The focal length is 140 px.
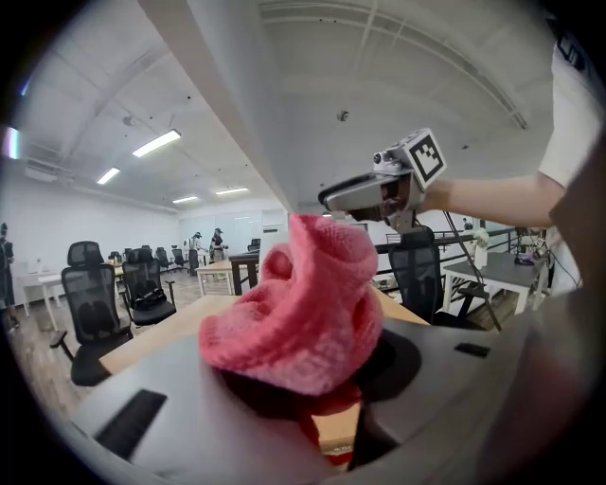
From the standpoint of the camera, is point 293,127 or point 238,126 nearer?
point 238,126

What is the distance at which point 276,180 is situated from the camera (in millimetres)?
2305

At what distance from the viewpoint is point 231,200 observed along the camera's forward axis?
5.092m

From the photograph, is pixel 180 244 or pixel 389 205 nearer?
pixel 389 205

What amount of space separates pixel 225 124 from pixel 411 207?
1.497m

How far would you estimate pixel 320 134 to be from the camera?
9.112ft

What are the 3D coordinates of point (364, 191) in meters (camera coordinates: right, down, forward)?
(0.070, -0.065, 0.185)

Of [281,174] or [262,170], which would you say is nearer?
[262,170]

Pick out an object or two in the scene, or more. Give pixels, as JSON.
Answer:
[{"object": "cloth", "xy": [303, 314]}]

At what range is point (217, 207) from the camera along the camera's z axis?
16.374 ft

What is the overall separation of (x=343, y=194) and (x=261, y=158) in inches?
71.51

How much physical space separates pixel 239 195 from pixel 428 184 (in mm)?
6083

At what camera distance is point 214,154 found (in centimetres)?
307.6

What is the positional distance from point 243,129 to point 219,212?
16.532ft

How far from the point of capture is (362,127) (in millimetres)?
2520

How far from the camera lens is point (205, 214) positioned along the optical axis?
491.1 centimetres

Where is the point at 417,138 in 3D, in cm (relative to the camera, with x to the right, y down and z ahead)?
(14.4, -14.0, 14.7)

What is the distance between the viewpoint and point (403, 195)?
0.584ft
